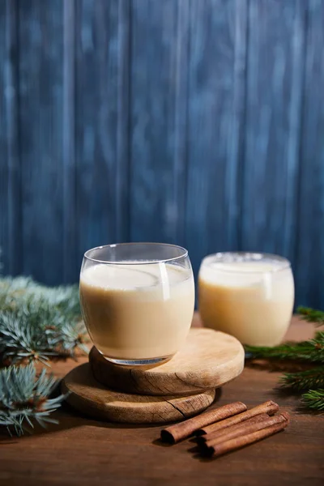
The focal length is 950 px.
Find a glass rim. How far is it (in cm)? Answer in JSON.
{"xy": [138, 261], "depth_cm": 77.0}
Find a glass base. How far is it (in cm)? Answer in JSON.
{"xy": [138, 361], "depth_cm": 71.7}
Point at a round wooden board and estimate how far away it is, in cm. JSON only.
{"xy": [128, 403], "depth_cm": 69.5}
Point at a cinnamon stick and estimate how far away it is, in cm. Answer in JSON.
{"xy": [200, 422], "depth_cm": 67.8}
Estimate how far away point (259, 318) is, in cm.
82.5
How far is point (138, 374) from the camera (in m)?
0.70
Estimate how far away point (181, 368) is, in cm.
70.5
